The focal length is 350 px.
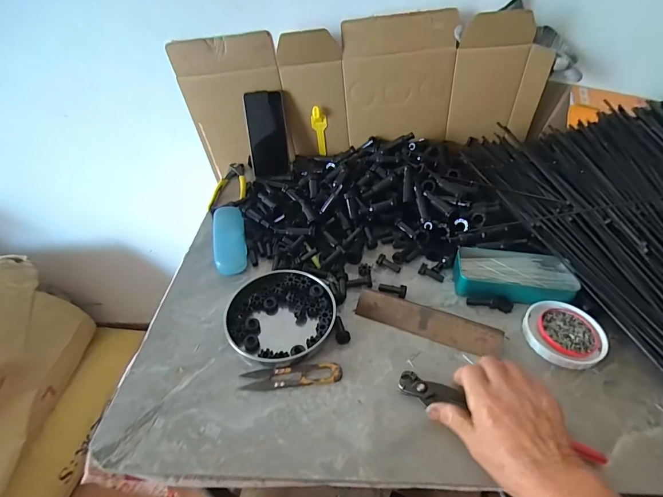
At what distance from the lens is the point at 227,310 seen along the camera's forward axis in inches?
18.11

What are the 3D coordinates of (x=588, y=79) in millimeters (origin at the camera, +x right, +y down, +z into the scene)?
(525, -344, 708)

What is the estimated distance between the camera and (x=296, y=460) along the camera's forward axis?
34.8 cm

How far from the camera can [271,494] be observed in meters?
0.997

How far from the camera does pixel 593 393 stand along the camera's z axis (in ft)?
1.271

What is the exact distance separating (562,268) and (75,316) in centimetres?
130.4

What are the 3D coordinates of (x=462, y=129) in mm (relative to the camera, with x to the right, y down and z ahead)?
(279, -253, 739)

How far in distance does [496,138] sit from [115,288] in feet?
4.306

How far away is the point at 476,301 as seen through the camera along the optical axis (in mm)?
485

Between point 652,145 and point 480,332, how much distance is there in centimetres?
41.6

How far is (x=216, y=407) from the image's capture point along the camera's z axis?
15.34 inches

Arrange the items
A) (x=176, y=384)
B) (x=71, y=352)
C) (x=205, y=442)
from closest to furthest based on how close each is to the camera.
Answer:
(x=205, y=442), (x=176, y=384), (x=71, y=352)

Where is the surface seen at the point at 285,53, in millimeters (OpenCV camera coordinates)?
(-87, -367, 655)

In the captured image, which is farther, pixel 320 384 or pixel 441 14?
pixel 441 14

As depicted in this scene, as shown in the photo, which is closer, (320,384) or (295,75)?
(320,384)

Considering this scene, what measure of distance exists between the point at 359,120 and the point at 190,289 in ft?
1.548

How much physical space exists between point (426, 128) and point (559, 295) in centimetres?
43.3

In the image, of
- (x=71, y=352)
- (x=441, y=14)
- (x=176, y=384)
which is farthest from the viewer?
(x=71, y=352)

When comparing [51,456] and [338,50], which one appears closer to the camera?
[338,50]

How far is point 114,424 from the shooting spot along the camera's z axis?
38.3 cm

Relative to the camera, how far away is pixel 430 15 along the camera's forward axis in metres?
0.590

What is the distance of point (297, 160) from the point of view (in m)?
0.788

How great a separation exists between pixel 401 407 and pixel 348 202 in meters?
0.339
